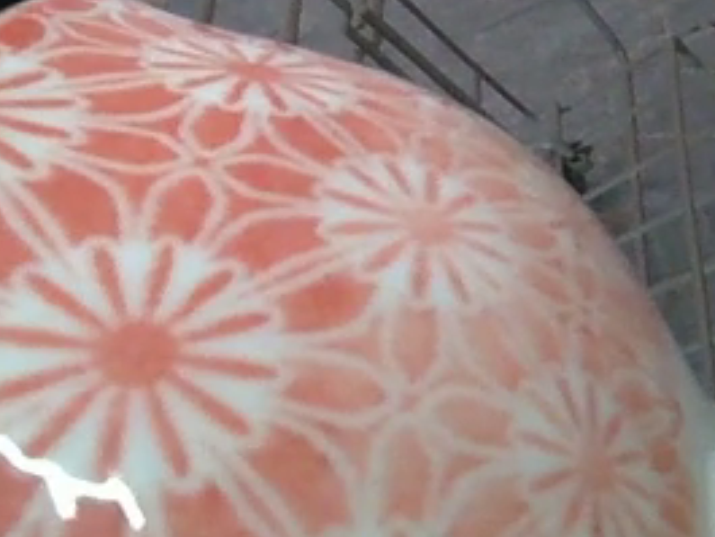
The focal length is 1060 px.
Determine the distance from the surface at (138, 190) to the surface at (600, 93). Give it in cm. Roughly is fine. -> Roughly 49 centimeters
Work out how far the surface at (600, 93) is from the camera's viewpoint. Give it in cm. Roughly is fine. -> Roughly 53 centimeters
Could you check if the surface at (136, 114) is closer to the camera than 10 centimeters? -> Yes
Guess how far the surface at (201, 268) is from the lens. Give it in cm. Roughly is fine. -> Roughly 7 centimeters
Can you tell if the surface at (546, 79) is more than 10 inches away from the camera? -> Yes
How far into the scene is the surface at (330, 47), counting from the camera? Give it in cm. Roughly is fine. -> Roughly 71 centimeters
